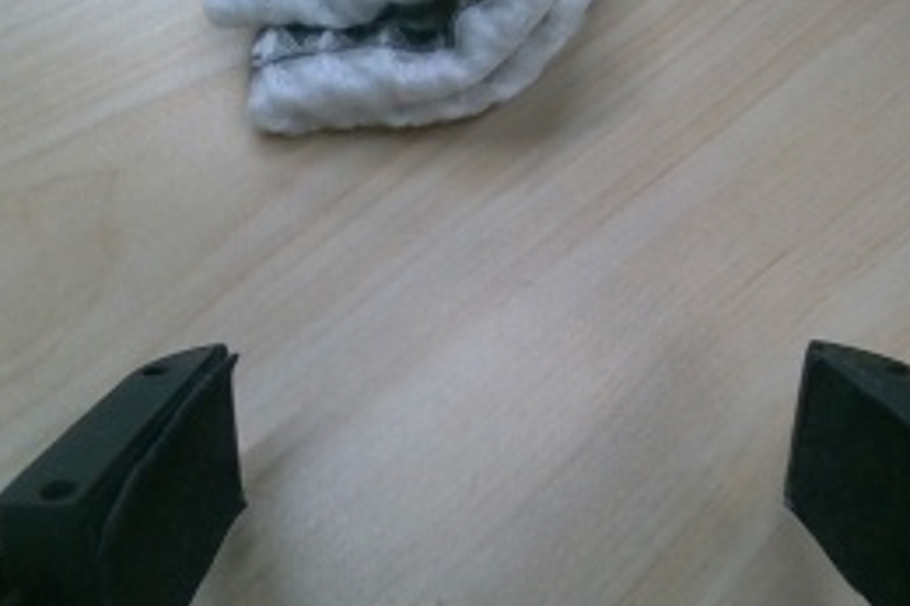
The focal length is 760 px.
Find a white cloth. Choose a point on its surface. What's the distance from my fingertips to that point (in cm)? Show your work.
Where the fingertips would meet: pixel (505, 390), depth ≈ 11.4 cm
White cloth: pixel (411, 15), depth ≈ 13.1 cm
Forward = object depth − fingertip depth = 13.1 − 11.4 = 1.7 cm
Right of the fingertips ≈ -1.5 cm
Down from the fingertips ≈ -6.3 cm
Distance = √(forward² + right² + down²) = √(1.7² + (-1.5)² + (-6.3)²) = 6.7 cm
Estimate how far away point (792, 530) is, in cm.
11.6
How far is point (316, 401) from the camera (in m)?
0.120
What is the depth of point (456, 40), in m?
0.127
